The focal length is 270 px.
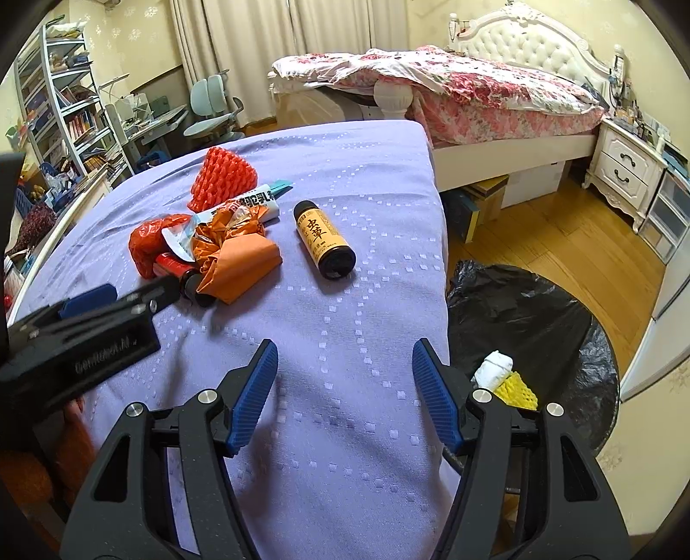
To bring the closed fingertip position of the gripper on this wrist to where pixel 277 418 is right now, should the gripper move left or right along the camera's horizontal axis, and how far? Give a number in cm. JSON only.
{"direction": "left", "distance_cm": 3.4}

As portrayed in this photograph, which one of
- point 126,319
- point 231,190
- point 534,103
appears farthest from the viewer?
point 534,103

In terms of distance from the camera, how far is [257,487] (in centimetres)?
8.7

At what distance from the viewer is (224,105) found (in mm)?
1807

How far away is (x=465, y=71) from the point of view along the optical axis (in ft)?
1.926

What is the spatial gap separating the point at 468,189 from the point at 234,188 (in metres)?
0.907

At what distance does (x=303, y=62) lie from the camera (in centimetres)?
131.9

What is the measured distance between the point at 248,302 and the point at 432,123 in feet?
2.203

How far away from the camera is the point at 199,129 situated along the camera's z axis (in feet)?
5.655

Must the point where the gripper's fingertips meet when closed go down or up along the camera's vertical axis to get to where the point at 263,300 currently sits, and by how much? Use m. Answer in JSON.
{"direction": "up", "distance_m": 0.023}

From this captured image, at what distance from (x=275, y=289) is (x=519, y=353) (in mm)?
317

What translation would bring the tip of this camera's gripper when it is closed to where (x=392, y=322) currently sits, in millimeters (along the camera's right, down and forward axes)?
(23, -14, 6)

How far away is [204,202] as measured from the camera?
209 mm

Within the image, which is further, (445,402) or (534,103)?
(534,103)

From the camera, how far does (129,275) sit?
0.206 meters

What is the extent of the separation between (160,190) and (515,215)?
1331mm

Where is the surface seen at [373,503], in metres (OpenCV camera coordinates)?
(0.011, 0.092, 0.079)

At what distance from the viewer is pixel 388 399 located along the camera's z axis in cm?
10.9

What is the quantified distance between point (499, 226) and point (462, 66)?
69.5 centimetres

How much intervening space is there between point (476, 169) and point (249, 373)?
0.961 meters

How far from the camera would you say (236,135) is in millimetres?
2043

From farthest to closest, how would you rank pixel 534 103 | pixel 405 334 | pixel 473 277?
pixel 534 103
pixel 473 277
pixel 405 334

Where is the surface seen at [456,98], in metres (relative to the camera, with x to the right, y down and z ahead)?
(0.285, -0.464, 0.526)

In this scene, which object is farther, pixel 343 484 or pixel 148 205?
pixel 148 205

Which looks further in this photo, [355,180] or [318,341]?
[355,180]

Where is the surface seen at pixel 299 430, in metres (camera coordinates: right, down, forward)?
(-0.021, 0.069, 0.105)

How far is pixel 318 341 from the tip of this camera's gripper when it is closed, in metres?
0.017
